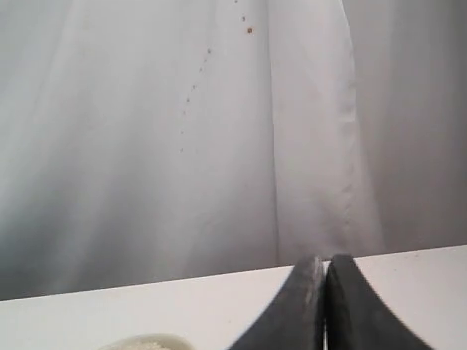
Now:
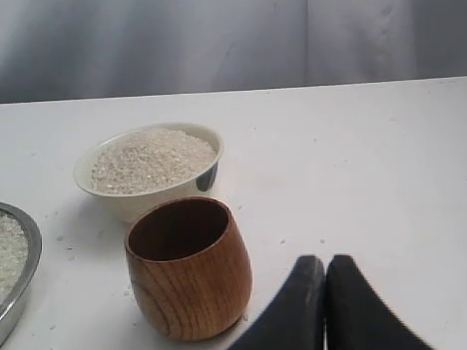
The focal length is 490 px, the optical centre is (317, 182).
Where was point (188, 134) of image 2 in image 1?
[162, 346]
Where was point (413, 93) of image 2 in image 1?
[380, 272]
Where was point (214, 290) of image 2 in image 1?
out of view
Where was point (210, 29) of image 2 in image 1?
[185, 212]
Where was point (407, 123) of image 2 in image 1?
hidden
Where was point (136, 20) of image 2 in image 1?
[114, 208]
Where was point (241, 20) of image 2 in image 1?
[215, 202]
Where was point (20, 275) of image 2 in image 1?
out of view
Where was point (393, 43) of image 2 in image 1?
[357, 215]
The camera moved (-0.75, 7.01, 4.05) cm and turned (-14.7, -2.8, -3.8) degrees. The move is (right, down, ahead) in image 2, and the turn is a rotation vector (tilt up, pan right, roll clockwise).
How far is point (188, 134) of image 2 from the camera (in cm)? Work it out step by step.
Match in image 1: (162, 346)
Lens distortion: small
Corrected for the turn = (162, 346) rotated by (14.7, 2.8, 3.8) degrees = (189, 204)
Shift in y = 204 - 134 = 70 px
Pixels from centre = 204 - 182 = 22 px
Depth = (focal length * move down - pixels from centre * move ahead) / shift = (490 * 7.01 - 22 * 4.05) / 70 = (3434.9 - 89.1) / 70 = 3345.8 / 70 = 47.8 cm
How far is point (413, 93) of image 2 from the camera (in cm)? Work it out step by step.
Match in image 1: (380, 272)
Lens distortion: small
Corrected for the turn = (380, 272) rotated by (14.7, 2.8, 3.8) degrees = (402, 150)
Shift in y = 150 - 93 = 57 px
Pixels from centre = 150 - 182 = -32 px
Depth = (focal length * move down - pixels from centre * move ahead) / shift = (490 * 7.01 - (-32) * 4.05) / 57 = (3434.9 - (-129.6)) / 57 = 3564.5 / 57 = 62.5 cm
